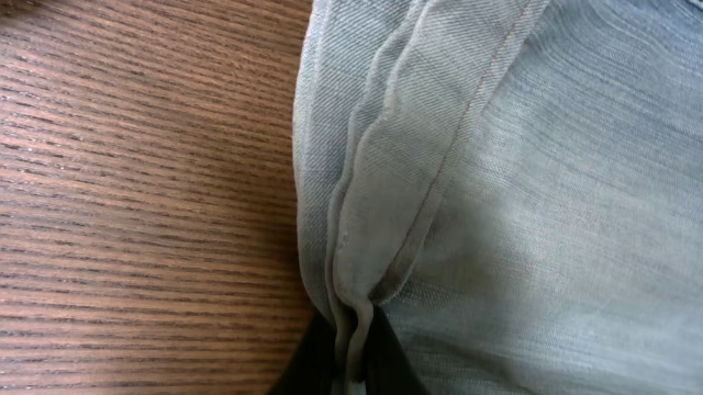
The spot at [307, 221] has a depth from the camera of 9.3 cm.
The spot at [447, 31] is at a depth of 9.9 cm.
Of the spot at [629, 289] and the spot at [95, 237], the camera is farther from the spot at [629, 289].
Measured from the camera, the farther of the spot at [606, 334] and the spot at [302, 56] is the spot at [606, 334].
